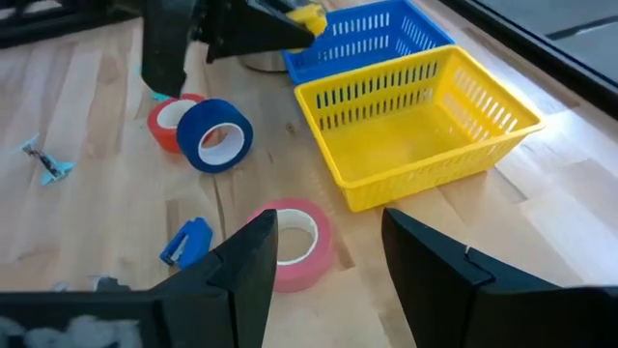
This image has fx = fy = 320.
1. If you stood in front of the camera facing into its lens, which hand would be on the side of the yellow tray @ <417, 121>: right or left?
Left
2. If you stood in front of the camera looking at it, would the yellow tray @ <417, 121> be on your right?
No
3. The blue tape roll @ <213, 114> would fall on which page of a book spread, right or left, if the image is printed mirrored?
Right
